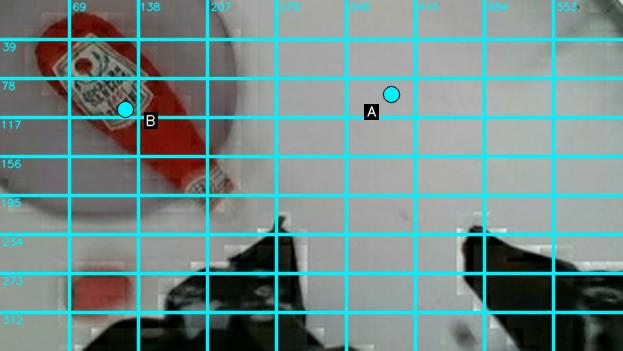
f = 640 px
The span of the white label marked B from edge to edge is 5.2 centimetres.
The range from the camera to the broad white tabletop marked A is 58.2 centimetres.
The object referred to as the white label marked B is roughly 7.3 centimetres long.
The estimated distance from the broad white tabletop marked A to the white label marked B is 23.7 centimetres.
